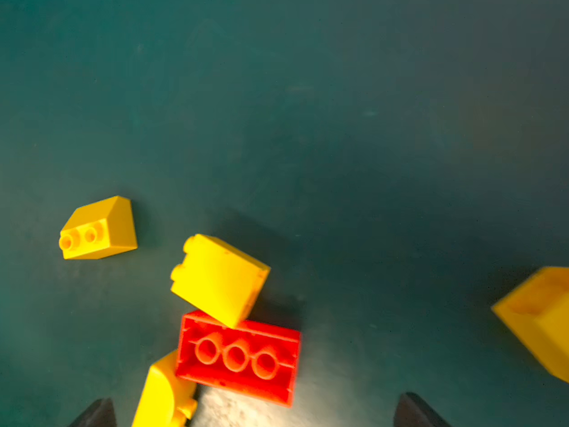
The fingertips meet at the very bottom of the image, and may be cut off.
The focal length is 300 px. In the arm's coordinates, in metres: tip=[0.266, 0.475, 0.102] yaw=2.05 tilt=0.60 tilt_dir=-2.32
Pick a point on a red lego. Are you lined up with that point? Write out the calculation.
Red lego: pixel (246, 360)
Spot straight below the gripper: (265, 363)
Error right in the picture ≈ -0.009 m
Error up in the picture ≈ 0.001 m
Picture right, in the arm's axes = (cos(yaw), sin(yaw)) = (cos(2.05), sin(2.05)) = (-0.461, 0.887)
Picture up, in the arm's axes = (-sin(yaw), cos(yaw)) = (-0.887, -0.461)
Move = error right · picture right + error up · picture up = -0.009 · (-0.461, 0.887) + 0.001 · (-0.887, -0.461) = (0.003, -0.008) m
Goal = tip + move = (0.266, 0.475) + (0.003, -0.008) = (0.269, 0.467) m
Length of the move = √(0.003² + (-0.008)²) = 0.009 m
Lined up (within 0.02 m)? 0.009 < 0.02, so yes
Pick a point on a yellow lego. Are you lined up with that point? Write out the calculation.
Yellow lego: pixel (219, 279)
Spot straight below the gripper: (265, 363)
Error right in the picture ≈ -0.022 m
Error up in the picture ≈ 0.038 m
Picture right, in the arm's axes = (cos(yaw), sin(yaw)) = (cos(2.05), sin(2.05)) = (-0.461, 0.887)
Picture up, in the arm's axes = (-sin(yaw), cos(yaw)) = (-0.887, -0.461)
Move = error right · picture right + error up · picture up = -0.022 · (-0.461, 0.887) + 0.038 · (-0.887, -0.461) = (-0.024, -0.037) m
Goal = tip + move = (0.266, 0.475) + (-0.024, -0.037) = (0.242, 0.438) m
Length of the move = √((-0.024)² + (-0.037)²) = 0.044 m
Lined up (within 0.02 m)? 0.044 ≥ 0.02, so no
